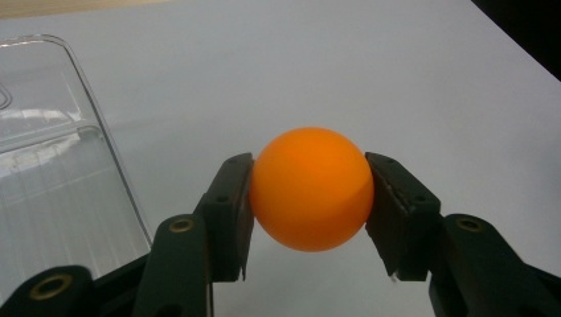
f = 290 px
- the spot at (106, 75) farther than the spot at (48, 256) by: 0.063 metres
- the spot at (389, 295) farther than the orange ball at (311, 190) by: 0.137 metres
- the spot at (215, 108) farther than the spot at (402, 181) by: 0.167 metres
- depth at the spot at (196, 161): 0.213 metres
